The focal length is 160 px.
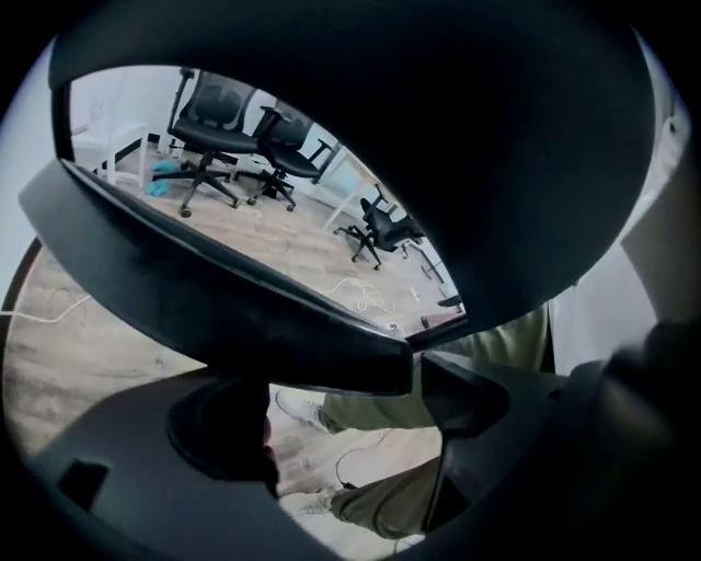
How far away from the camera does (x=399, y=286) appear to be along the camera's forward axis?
84.67 inches

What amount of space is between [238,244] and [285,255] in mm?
334

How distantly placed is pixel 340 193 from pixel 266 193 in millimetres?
1443

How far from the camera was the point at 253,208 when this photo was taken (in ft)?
3.96

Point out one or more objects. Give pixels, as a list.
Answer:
- seat slab (220, 297)

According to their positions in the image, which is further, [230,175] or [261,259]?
[230,175]

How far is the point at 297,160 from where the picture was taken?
1.24 m

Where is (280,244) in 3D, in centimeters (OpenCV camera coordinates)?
(-52.6, -24.6, 118.8)

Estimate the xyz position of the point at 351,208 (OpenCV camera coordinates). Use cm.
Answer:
(1.6, -117.1, 269.4)

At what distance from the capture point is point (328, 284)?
1273 mm

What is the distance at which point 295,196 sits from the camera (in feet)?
5.84

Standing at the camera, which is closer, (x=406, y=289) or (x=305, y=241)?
(x=305, y=241)

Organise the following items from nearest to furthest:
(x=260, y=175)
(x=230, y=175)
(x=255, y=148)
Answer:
(x=255, y=148)
(x=230, y=175)
(x=260, y=175)

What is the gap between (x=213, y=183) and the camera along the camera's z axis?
88.1cm

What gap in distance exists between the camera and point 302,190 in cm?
199.1

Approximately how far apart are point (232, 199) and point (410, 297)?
87.48 inches

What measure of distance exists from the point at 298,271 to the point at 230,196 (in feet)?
2.50

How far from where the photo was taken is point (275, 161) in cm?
101.8
